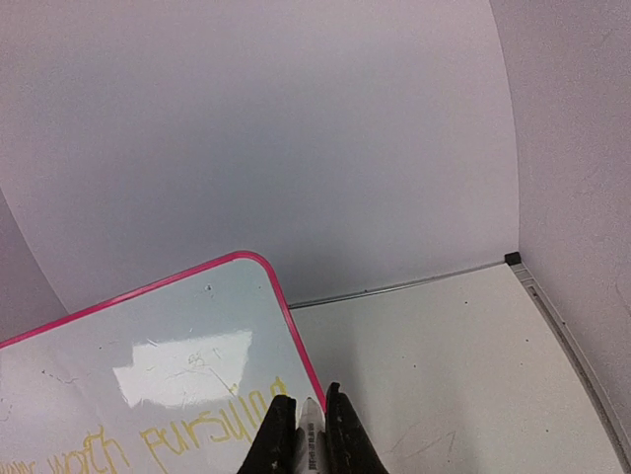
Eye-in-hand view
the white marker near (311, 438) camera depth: 74 mm
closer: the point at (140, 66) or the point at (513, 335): the point at (513, 335)
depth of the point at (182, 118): 537 mm
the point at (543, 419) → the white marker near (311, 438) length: 372 mm
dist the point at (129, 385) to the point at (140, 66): 519 mm
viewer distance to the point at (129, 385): 231 mm
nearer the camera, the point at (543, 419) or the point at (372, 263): the point at (543, 419)
